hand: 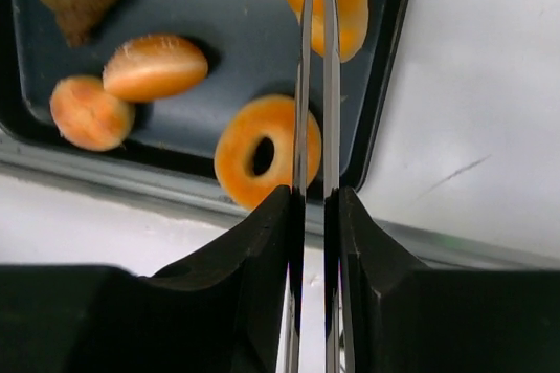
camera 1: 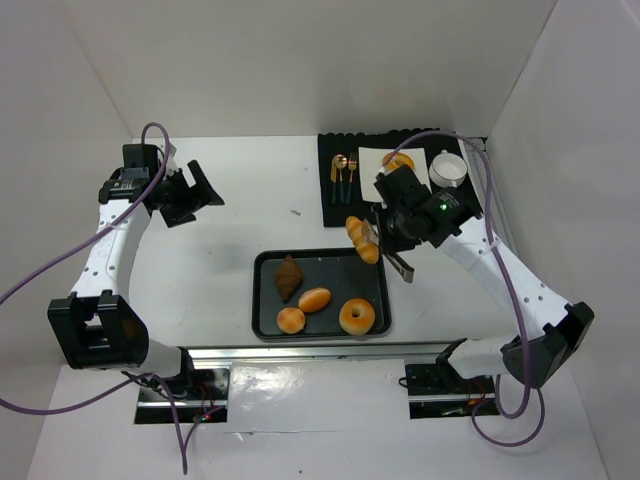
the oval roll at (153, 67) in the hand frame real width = 0.049m
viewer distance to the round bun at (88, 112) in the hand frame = 0.338m
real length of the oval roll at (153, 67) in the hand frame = 0.079m
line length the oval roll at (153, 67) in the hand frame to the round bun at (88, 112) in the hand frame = 0.082m
